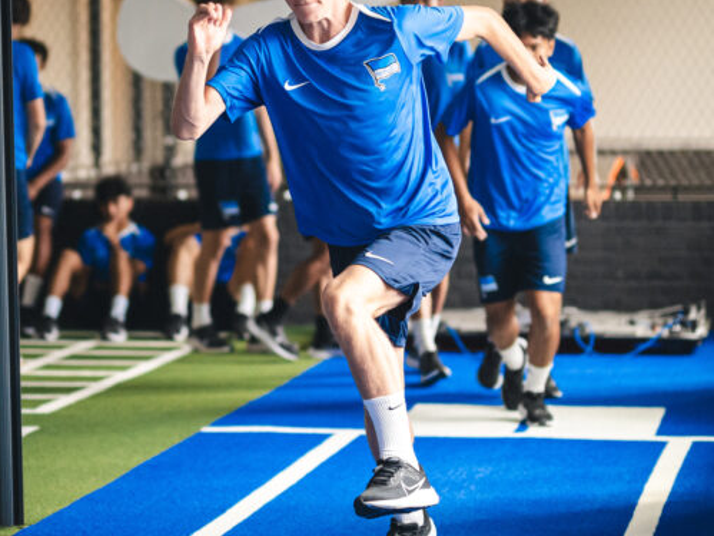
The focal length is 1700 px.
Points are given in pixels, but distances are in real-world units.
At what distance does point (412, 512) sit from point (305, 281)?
179 inches

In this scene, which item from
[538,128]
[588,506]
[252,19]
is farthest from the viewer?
[252,19]

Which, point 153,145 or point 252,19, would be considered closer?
point 252,19

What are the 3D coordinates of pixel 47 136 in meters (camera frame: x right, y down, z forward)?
(-1.74, -0.74, 9.53)

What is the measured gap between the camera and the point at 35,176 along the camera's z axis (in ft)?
31.1

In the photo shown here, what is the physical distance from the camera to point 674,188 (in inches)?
405

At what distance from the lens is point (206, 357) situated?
30.0ft

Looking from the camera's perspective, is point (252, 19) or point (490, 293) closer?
point (490, 293)

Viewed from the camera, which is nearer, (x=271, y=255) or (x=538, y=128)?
(x=538, y=128)

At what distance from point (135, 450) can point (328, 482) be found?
3.29ft

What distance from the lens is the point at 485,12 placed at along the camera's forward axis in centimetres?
452

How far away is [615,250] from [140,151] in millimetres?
3858

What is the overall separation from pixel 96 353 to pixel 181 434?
2.74m

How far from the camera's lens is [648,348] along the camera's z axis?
9.27 m

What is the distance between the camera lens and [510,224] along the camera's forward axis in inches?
265

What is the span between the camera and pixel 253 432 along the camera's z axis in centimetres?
681

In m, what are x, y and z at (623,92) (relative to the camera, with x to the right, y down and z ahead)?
(2.86, -1.89, 18.31)

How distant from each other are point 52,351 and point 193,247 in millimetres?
1000

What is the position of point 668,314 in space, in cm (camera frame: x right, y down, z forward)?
(179, 27, 980)

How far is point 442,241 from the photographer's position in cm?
465

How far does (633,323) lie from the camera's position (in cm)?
948

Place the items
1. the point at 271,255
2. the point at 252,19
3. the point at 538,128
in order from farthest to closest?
the point at 252,19, the point at 271,255, the point at 538,128

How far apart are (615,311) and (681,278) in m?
0.45
